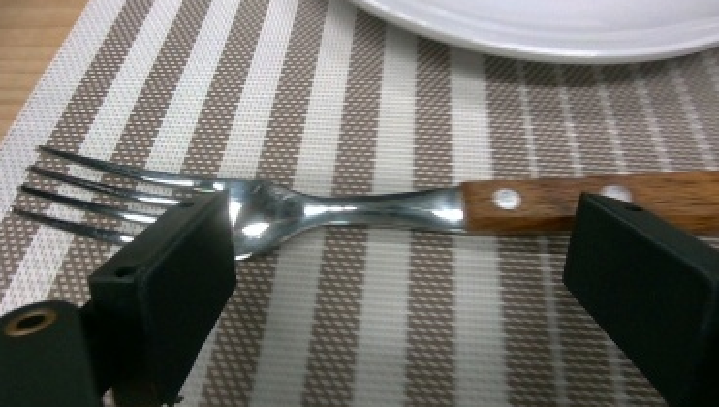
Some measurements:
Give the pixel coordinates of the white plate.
(568, 0)

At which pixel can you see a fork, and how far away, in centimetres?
(355, 204), 11.2 centimeters

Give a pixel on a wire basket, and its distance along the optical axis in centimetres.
I don't see any wire basket in this image.

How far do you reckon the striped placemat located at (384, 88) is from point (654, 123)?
8.4 centimeters

